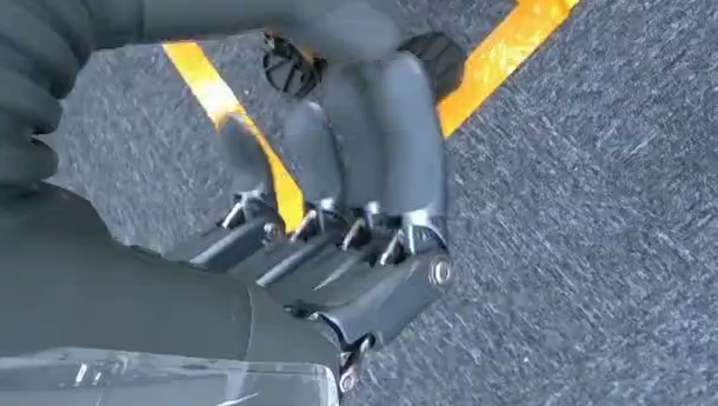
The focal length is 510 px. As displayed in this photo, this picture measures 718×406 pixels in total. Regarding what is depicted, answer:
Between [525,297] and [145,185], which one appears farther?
[145,185]

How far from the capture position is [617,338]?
0.577 metres

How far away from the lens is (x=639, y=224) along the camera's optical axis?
57.0 centimetres

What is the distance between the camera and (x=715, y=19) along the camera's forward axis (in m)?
0.544

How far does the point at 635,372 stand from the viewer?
56.8cm

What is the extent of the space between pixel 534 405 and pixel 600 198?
0.265 m

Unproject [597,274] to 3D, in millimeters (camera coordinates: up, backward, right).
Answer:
(-86, -588, 285)

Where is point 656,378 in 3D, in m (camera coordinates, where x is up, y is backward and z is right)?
(-0.201, -0.558, 0.339)

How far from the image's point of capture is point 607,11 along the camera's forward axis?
590 mm

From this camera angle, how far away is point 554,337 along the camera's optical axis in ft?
1.989

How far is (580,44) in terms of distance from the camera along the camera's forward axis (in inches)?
23.75

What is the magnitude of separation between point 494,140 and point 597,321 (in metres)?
0.253

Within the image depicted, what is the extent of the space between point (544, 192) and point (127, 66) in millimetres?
756

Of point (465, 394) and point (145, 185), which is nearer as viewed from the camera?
point (465, 394)

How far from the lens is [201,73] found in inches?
33.88

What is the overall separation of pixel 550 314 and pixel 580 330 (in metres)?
0.039

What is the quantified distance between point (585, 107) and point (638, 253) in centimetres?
18.6

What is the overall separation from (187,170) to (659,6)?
28.99 inches

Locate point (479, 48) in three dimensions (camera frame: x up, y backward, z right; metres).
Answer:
(0.205, -0.655, 0.160)

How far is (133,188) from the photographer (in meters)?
0.920
